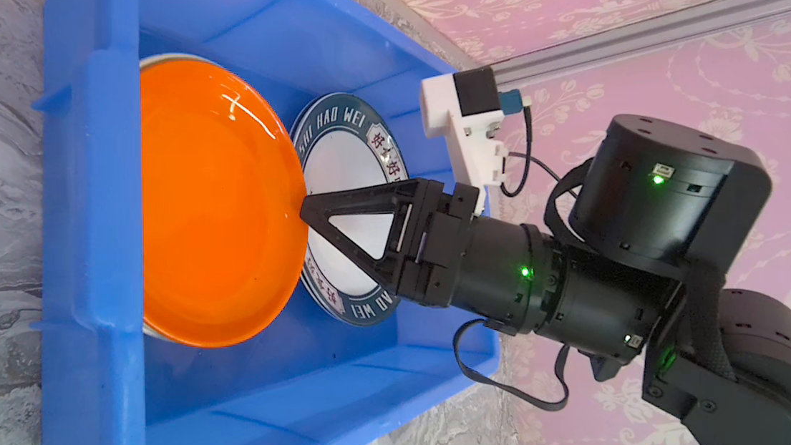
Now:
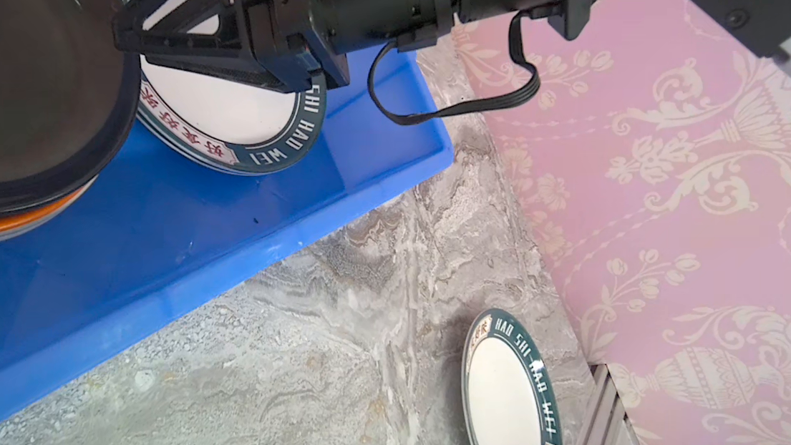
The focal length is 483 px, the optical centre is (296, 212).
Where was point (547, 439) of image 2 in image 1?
out of view
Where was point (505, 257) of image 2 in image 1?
[491, 436]
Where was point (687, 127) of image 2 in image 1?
hidden
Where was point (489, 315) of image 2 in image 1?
out of view
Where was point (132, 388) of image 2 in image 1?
out of view
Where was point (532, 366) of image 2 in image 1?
out of view
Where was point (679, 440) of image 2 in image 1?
out of view
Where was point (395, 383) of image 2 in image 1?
out of view
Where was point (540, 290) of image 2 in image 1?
out of view
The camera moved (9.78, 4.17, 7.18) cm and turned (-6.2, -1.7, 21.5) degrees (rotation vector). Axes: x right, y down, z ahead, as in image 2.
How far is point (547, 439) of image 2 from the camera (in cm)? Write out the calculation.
Same point in image 1: out of view, so can't triangulate
Depth ≈ 49.8 cm
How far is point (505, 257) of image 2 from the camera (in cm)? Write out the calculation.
Same point in image 1: (491, 436)
Lens distortion: small, but non-square pixels can throw off triangulation
Depth ≈ 58.1 cm
